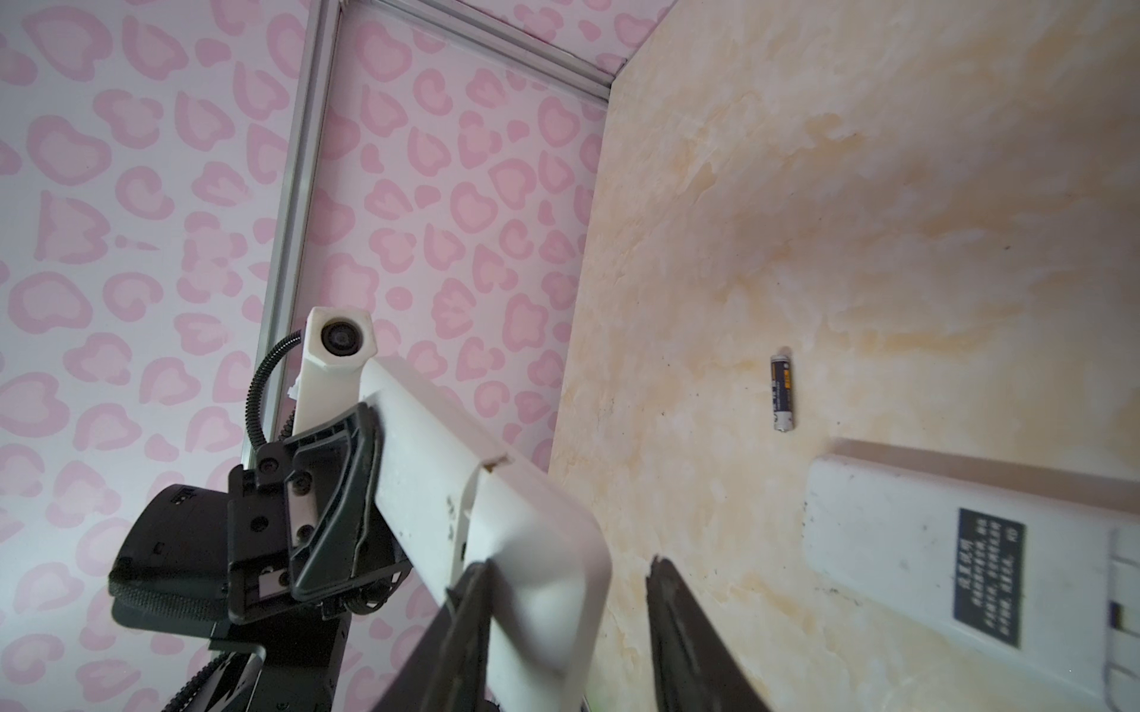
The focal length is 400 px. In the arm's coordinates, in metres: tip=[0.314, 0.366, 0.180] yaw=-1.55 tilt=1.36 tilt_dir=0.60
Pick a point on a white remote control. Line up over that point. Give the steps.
White remote control: pixel (903, 552)
Where the gripper would land: (561, 584)
Error right in the image ≈ -0.014 m (measured parallel to the ground, though from here the point appears right of the landing spot)
Error up in the image ≈ 0.010 m
Image right, in the arm's axes = (cos(yaw), sin(yaw)) = (cos(-1.55), sin(-1.55)) = (0.021, -1.000)
Image up, in the arm's axes = (-sin(yaw), cos(yaw)) = (1.000, 0.021)
Move = error right · image right + error up · image up = -0.014 · (0.021, -1.000) + 0.010 · (1.000, 0.021) = (0.010, 0.014) m
Goal = tip + move = (0.314, 0.366) + (0.010, 0.014) = (0.324, 0.380) m
Length of the move = √(0.010² + 0.014²) = 0.017 m
Lined up to begin with (within 0.02 m)? 0.017 < 0.02, so yes
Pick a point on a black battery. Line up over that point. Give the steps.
Black battery: pixel (782, 394)
Where the gripper would land: (561, 584)
Error right in the image ≈ -0.054 m (measured parallel to the ground, though from here the point appears right of the landing spot)
Error up in the image ≈ 0.092 m
Image right, in the arm's axes = (cos(yaw), sin(yaw)) = (cos(-1.55), sin(-1.55)) = (0.021, -1.000)
Image up, in the arm's axes = (-sin(yaw), cos(yaw)) = (1.000, 0.021)
Move = error right · image right + error up · image up = -0.054 · (0.021, -1.000) + 0.092 · (1.000, 0.021) = (0.091, 0.056) m
Goal = tip + move = (0.314, 0.366) + (0.091, 0.056) = (0.405, 0.422) m
Length of the move = √(0.091² + 0.056²) = 0.107 m
Lined up to begin with (within 0.02 m)? 0.107 ≥ 0.02, so no
